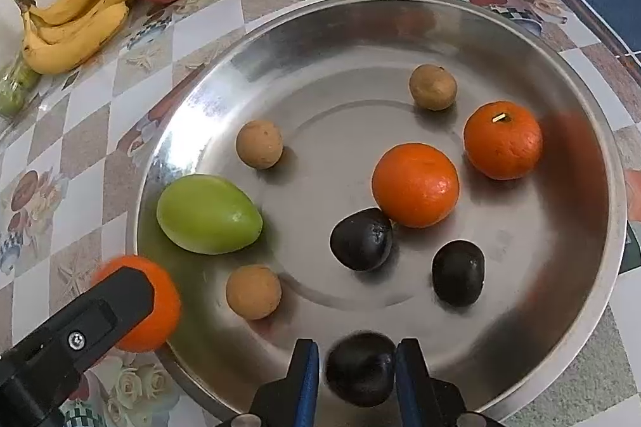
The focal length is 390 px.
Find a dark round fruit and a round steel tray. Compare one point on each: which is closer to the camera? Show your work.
Dark round fruit: pixel (458, 263), depth ≈ 14.7 cm
Round steel tray: pixel (324, 71), depth ≈ 21.6 cm
Comparison: 14.7 < 21.6
Answer: dark round fruit
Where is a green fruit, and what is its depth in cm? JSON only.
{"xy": [205, 214], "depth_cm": 17.1}
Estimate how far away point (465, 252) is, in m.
0.148
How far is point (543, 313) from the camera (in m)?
0.142
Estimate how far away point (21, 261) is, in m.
0.250
